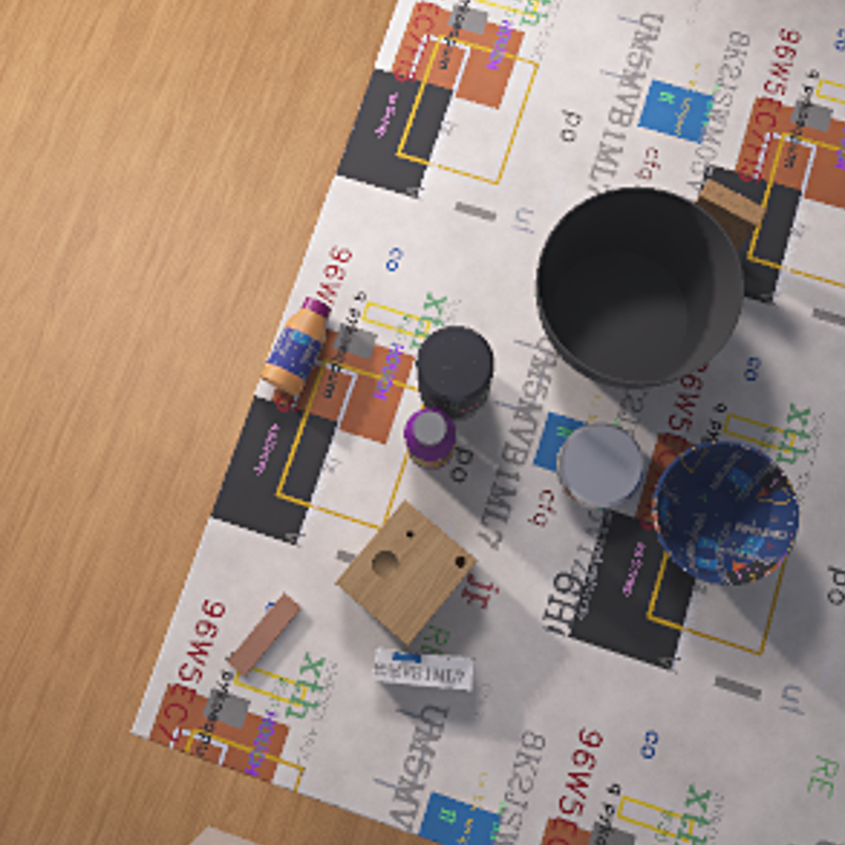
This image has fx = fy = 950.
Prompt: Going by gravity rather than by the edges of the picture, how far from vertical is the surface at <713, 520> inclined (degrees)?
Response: 90

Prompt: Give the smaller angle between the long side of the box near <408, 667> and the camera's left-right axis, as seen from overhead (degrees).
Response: 6

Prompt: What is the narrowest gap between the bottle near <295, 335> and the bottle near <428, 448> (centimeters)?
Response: 11.9

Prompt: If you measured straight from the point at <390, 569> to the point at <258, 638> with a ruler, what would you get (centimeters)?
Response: 15.3

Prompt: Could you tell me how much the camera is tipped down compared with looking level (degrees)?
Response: 80

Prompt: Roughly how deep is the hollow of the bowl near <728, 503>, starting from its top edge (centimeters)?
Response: 7.1

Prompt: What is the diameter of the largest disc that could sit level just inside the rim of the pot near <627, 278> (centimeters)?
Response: 19.1

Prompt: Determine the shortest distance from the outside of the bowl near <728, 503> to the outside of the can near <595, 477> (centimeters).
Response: 2.0

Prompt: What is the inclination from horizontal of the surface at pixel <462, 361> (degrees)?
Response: 0

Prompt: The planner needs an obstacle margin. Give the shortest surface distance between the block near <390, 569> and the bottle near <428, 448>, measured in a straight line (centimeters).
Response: 4.0

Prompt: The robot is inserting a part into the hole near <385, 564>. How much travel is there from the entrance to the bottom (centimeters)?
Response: 0.9

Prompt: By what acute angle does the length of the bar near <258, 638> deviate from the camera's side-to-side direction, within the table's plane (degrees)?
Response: 51

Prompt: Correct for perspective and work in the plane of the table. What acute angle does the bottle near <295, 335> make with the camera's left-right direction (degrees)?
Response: 66

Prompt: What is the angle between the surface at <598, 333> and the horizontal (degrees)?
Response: 0

